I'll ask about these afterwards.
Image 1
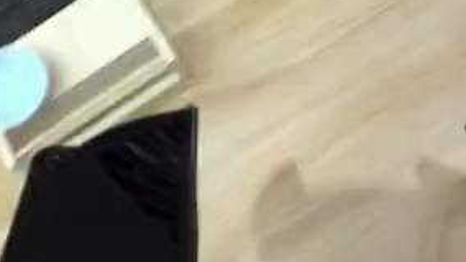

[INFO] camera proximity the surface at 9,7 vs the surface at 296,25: the surface at 296,25
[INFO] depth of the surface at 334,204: 20 inches
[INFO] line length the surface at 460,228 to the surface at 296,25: 9 inches
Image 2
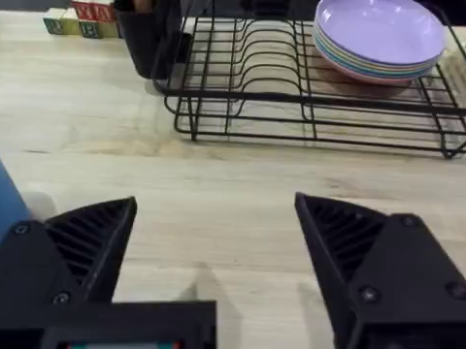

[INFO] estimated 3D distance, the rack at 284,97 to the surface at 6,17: 21 inches
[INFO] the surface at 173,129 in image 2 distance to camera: 18 inches
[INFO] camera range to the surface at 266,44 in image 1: 22 inches
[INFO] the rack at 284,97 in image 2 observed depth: 14 inches
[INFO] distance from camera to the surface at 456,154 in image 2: 18 inches
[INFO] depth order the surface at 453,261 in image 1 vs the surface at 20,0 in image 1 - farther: the surface at 20,0 in image 1
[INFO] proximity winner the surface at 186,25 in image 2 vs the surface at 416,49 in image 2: the surface at 416,49 in image 2
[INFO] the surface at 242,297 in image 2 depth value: 14 inches
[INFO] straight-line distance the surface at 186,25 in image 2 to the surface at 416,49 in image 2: 14 inches
